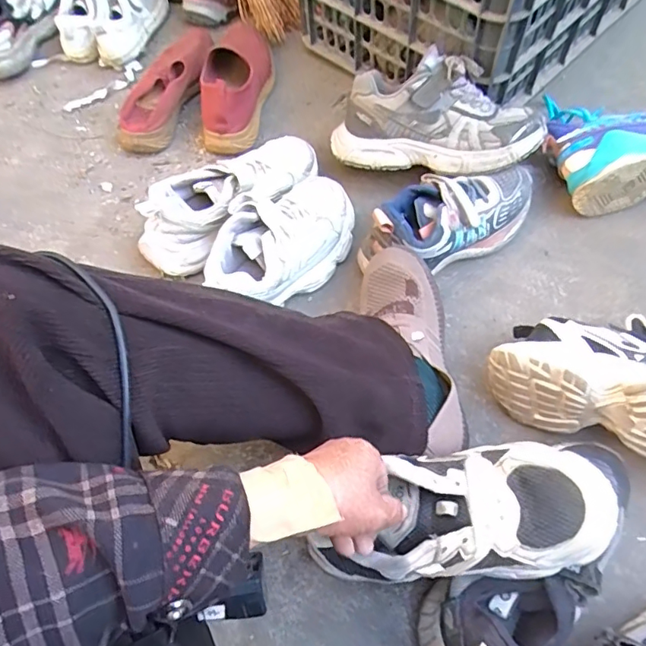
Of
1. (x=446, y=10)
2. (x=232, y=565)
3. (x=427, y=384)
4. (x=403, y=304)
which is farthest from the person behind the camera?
(x=446, y=10)

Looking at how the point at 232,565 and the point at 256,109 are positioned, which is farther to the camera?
the point at 256,109

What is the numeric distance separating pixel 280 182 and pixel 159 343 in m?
0.336

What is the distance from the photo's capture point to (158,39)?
33.47 inches

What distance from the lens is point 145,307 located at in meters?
0.348

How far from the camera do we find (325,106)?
758mm

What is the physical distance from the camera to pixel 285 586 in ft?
1.537

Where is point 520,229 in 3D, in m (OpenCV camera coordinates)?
(0.233, -0.110, 0.617)

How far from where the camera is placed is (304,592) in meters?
0.465

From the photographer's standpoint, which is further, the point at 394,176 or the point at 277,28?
the point at 277,28

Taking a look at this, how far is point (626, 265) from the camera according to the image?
0.594 meters

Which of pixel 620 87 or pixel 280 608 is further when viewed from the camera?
pixel 620 87

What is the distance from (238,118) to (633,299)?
20.58 inches

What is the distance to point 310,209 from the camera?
0.602 meters

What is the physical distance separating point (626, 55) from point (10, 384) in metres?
0.863

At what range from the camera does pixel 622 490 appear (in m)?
0.449

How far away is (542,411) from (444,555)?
180 millimetres

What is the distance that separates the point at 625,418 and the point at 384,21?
55.4 cm

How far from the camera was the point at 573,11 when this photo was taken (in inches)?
25.57

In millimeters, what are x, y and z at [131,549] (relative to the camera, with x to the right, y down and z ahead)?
(-89, 105, 244)

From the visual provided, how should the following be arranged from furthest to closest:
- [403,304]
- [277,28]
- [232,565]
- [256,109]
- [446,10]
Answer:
[277,28] > [256,109] > [446,10] > [403,304] > [232,565]

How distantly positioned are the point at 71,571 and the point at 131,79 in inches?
30.91

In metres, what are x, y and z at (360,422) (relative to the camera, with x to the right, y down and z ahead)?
(0.029, 0.077, 0.407)
